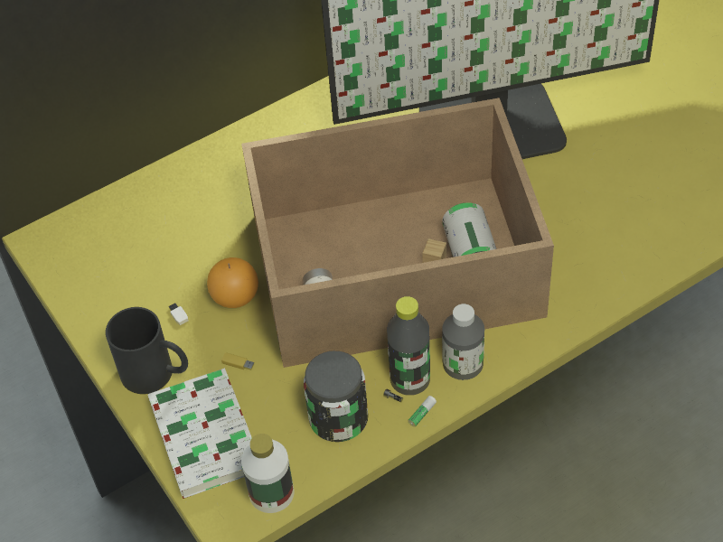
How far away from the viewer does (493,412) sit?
292.6cm

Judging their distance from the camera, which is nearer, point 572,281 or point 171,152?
point 572,281

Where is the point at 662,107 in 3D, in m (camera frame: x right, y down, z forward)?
(0.507, -0.276, 2.288)

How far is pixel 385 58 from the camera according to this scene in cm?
209.8

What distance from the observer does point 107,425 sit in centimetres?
268.9

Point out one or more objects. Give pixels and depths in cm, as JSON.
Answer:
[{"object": "mug", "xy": [146, 360], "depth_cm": 192.4}]

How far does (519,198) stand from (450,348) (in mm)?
260

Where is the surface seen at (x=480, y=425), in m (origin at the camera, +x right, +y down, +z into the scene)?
(0.254, 0.329, 2.909)

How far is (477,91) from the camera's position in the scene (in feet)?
7.22

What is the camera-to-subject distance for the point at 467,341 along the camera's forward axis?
1.90 m

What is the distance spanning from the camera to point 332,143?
2.07m

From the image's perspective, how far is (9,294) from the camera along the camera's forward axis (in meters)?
3.19

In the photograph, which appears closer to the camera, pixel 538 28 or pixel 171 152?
pixel 538 28

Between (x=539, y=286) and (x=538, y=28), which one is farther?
(x=538, y=28)

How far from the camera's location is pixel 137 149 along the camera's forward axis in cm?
222.8

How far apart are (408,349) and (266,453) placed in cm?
25.1

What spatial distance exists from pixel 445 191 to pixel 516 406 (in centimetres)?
87.4

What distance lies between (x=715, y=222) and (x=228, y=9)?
32.81 inches
